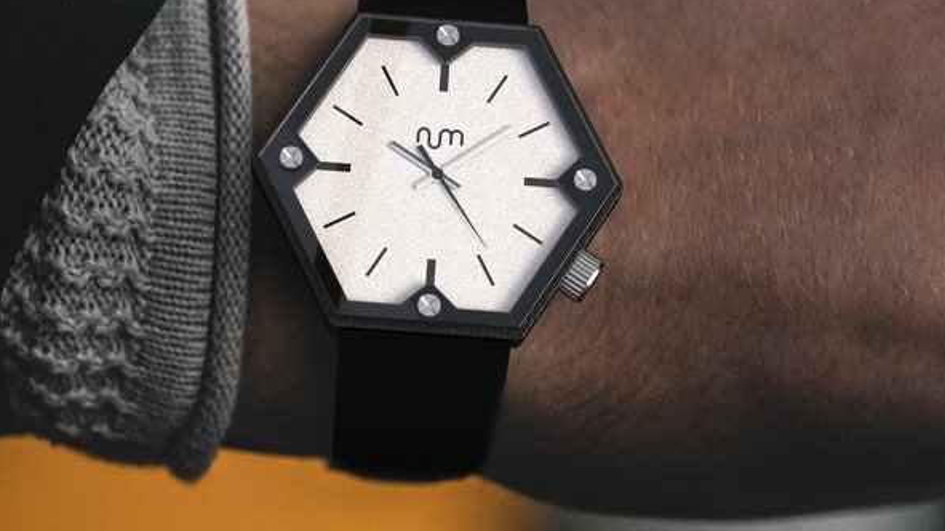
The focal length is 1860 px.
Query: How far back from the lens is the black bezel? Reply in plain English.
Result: Somewhere near 8.8 in.
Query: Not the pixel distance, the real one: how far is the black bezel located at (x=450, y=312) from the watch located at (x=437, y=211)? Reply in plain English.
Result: Around 0.5 in, point to point.
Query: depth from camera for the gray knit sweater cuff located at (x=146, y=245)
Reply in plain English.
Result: Roughly 8.9 in.
